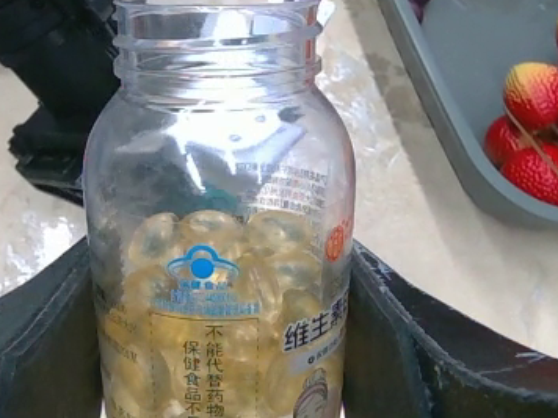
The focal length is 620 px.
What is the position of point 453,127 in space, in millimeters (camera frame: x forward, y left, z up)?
(340, -94, 44)

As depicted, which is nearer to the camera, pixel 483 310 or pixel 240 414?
pixel 240 414

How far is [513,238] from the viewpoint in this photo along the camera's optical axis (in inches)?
15.09

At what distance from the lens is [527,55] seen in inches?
16.86

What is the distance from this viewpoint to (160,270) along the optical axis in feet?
0.33

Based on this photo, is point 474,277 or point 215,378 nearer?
point 215,378

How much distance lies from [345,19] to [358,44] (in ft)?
0.08

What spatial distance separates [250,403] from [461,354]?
0.04m

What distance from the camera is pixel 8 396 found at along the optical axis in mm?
72

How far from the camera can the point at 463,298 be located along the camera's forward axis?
1.211 feet

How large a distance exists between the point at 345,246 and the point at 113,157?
0.04 metres

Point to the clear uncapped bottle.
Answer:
(218, 102)

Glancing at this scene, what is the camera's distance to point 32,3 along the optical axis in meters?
0.23

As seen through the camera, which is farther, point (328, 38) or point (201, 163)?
point (328, 38)

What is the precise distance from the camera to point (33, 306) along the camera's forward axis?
0.10 m

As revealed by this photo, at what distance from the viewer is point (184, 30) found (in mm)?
91

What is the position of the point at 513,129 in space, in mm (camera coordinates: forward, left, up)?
(363, -134, 46)

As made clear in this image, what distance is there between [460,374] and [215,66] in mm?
55
